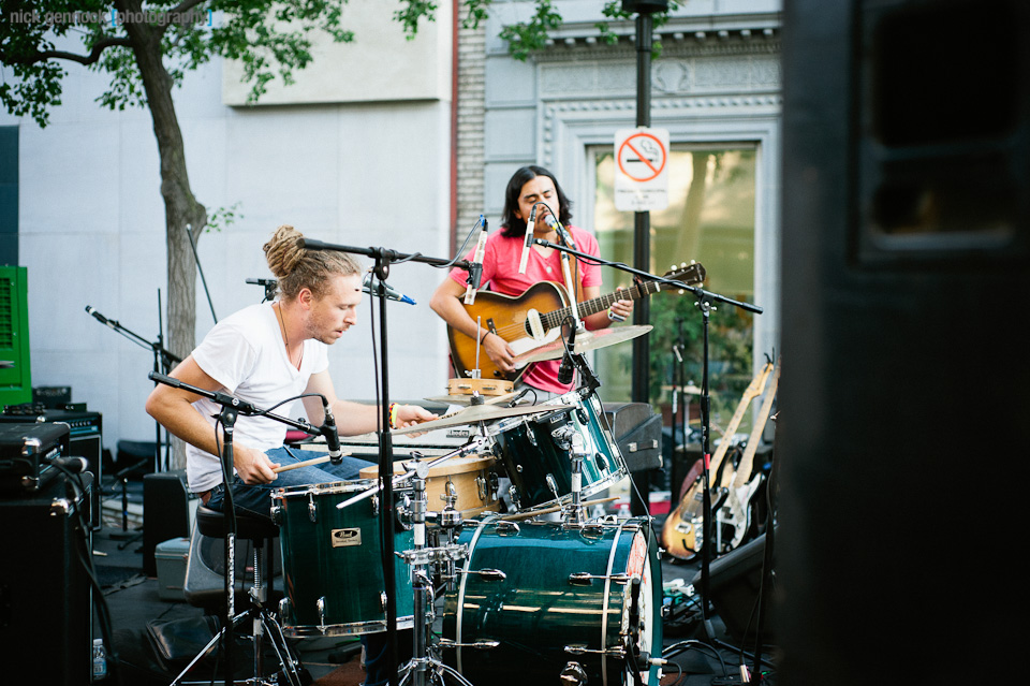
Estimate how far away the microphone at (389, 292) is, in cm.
299.8
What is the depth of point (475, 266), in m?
3.193
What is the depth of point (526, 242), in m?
4.303
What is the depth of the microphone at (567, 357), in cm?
379.3
